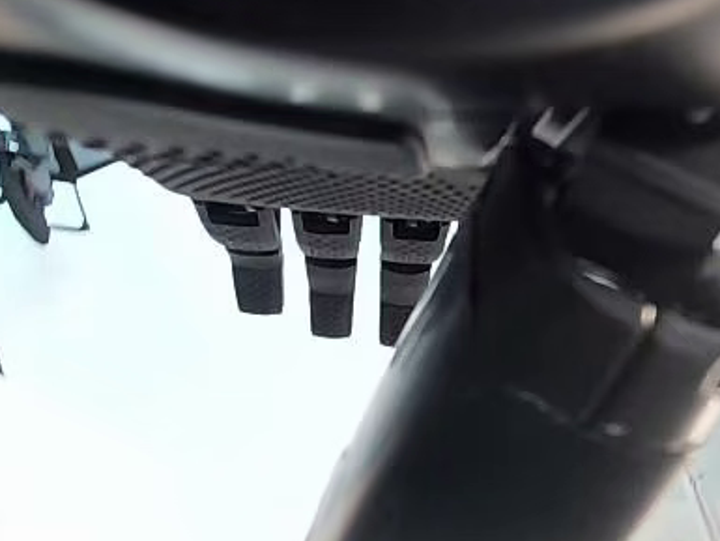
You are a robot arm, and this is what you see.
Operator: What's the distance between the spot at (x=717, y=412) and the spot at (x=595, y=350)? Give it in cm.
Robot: 1.8 centimeters
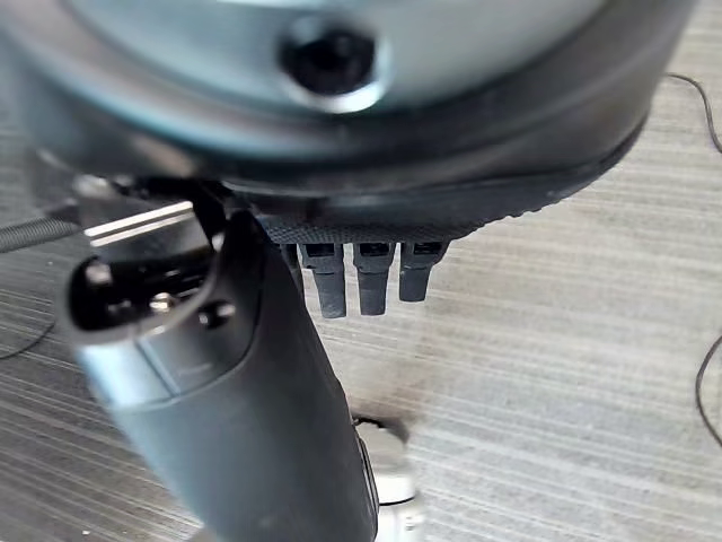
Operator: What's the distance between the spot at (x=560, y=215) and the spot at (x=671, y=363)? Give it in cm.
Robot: 27.5 centimeters
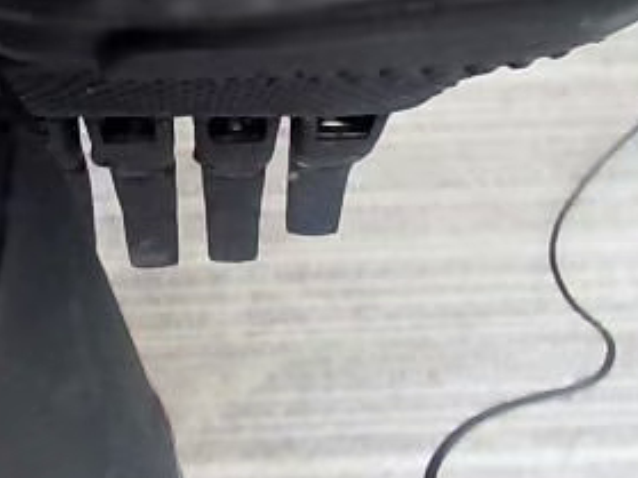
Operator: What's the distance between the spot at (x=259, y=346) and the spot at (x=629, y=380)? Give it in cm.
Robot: 31.2 centimeters
